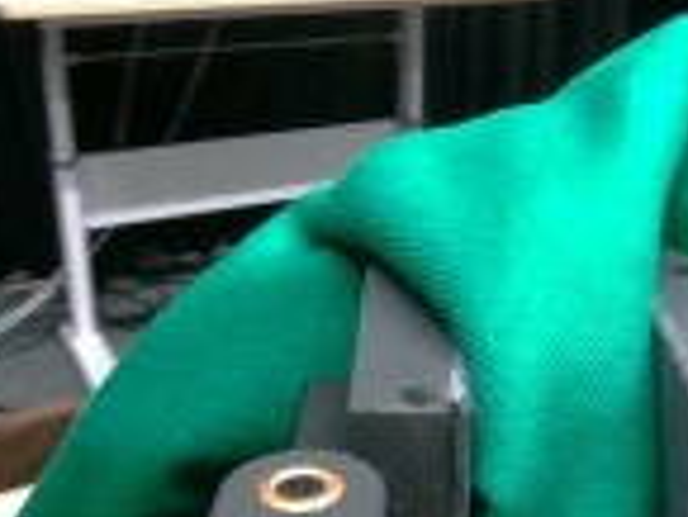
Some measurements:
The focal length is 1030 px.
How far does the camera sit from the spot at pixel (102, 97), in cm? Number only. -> 227.5
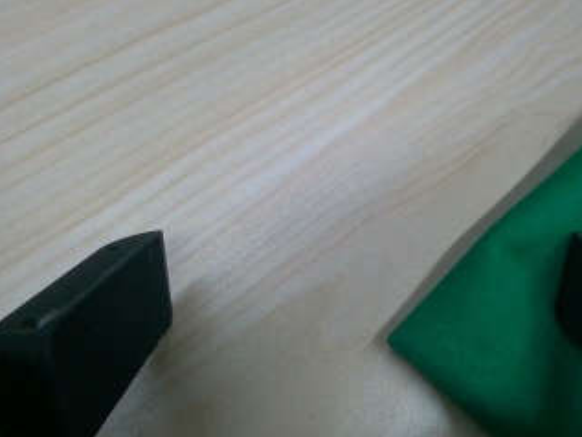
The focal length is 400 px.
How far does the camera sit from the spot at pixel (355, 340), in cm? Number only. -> 9.3
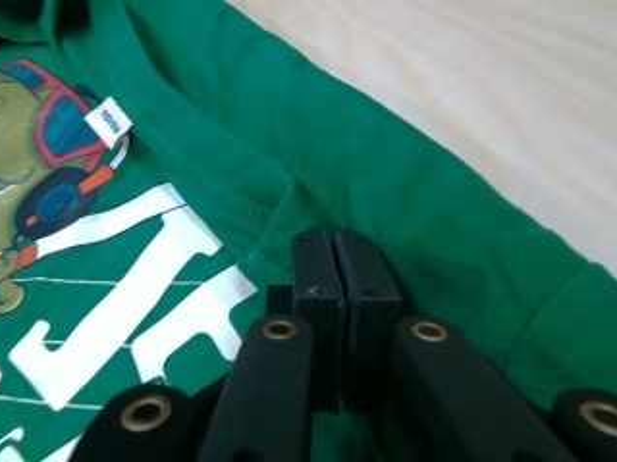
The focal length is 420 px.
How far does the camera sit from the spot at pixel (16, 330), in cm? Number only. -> 10.0
